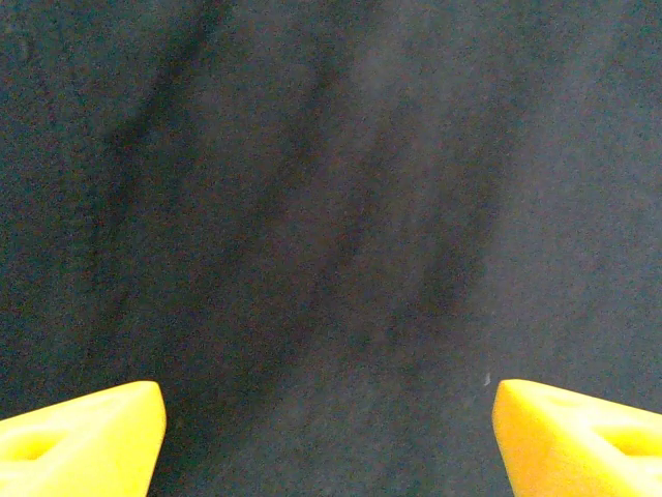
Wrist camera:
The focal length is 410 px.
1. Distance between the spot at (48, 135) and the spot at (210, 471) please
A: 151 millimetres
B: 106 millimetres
B
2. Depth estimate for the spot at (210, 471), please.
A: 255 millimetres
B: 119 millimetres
B
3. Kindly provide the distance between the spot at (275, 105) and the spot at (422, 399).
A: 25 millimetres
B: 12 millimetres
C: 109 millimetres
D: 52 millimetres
C
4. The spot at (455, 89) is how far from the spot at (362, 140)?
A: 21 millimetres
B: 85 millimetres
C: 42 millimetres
C
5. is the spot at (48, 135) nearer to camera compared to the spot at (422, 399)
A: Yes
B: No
A
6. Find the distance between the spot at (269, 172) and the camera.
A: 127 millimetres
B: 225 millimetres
A
